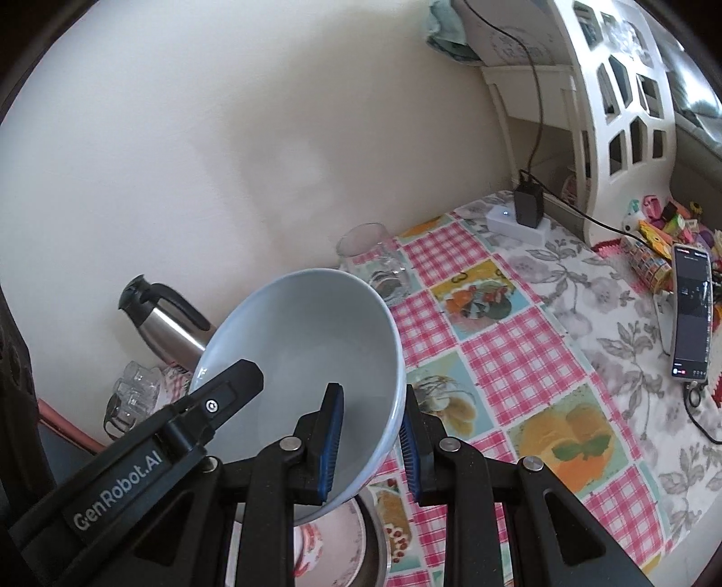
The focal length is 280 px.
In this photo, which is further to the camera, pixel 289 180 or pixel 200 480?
pixel 289 180

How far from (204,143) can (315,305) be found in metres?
0.483

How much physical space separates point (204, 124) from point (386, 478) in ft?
2.070

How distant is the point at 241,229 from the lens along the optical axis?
51.2 centimetres

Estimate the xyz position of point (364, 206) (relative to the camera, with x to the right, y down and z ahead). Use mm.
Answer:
(-3, -230, 541)

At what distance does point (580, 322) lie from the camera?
11.10 inches

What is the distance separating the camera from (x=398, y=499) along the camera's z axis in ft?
0.851

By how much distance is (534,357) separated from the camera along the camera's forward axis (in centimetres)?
28.9

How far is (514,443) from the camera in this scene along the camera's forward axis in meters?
0.243

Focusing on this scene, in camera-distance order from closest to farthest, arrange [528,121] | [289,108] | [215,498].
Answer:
[215,498] → [289,108] → [528,121]

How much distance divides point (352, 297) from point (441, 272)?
0.347 metres

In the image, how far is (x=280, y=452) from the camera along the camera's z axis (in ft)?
0.229

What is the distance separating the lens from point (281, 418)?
0.135 metres

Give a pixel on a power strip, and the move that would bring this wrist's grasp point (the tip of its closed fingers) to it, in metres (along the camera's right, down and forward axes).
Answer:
[512, 226], offset (0.246, -0.191, 0.275)

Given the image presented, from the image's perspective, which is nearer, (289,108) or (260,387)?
(260,387)

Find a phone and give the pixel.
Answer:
(691, 307)

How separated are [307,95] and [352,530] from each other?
0.638 m

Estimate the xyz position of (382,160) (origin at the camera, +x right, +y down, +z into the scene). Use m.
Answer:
(0.032, -0.309, 0.483)

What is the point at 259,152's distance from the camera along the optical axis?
42.1 centimetres
